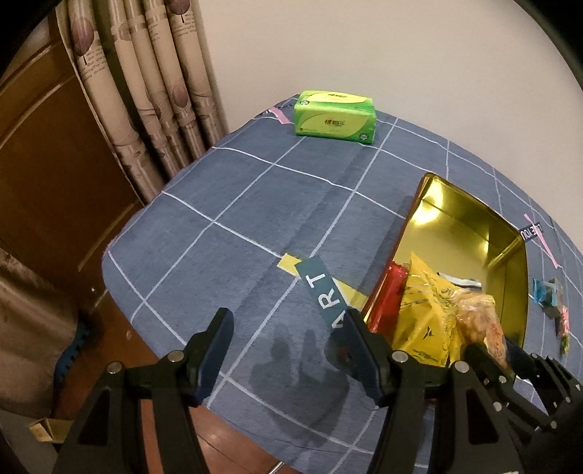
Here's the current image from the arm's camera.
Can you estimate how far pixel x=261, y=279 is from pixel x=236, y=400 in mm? 117
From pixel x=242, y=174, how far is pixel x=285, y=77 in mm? 399
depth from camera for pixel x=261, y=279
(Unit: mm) 215
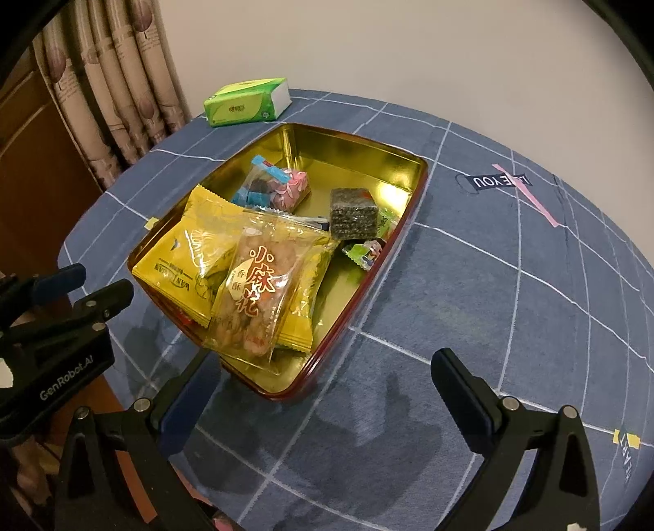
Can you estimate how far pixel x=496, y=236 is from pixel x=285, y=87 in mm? 427
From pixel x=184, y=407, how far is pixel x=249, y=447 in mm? 102
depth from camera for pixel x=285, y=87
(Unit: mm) 366
